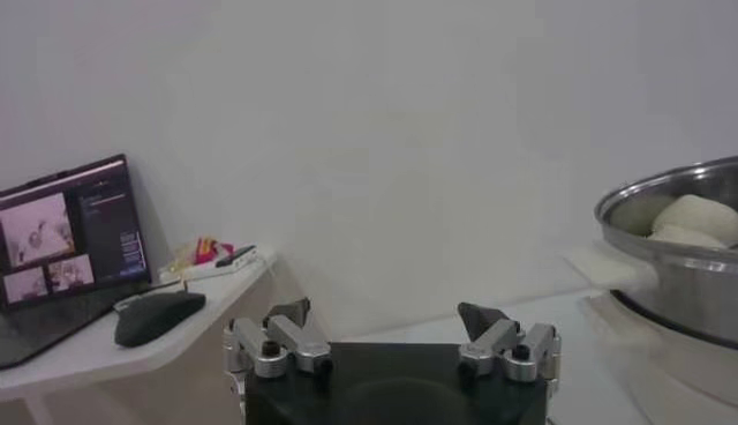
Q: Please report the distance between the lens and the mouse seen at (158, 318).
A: I'd say 44.2 cm.
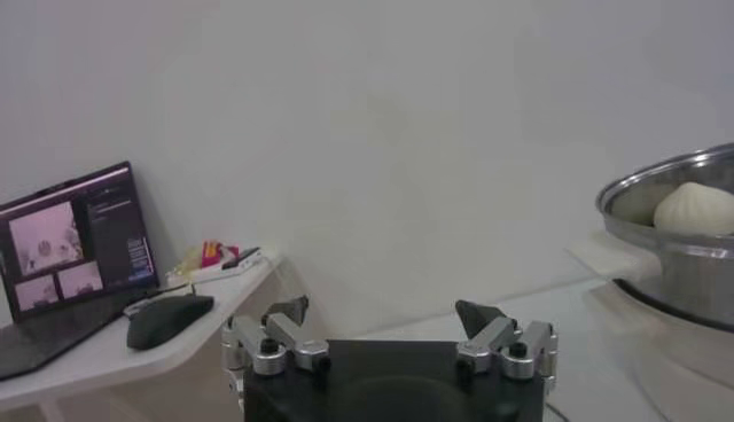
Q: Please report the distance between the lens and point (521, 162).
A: I'd say 62.8 cm.
